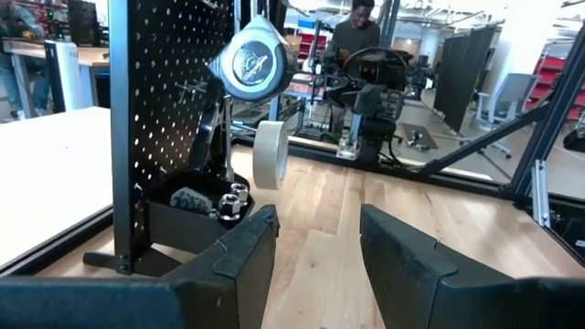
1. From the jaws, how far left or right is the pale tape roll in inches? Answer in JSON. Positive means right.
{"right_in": -1.9}
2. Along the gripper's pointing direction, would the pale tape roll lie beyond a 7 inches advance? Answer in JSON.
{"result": true}
